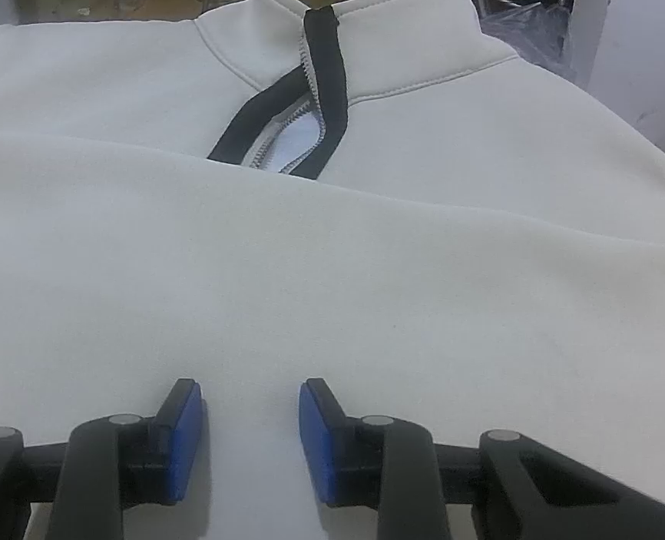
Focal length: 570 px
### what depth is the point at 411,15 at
26 centimeters

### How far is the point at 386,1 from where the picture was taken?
26 centimeters

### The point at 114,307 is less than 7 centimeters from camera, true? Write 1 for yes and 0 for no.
0

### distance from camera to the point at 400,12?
26 centimeters

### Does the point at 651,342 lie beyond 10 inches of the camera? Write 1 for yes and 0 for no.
0

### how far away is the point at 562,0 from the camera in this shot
134 centimeters

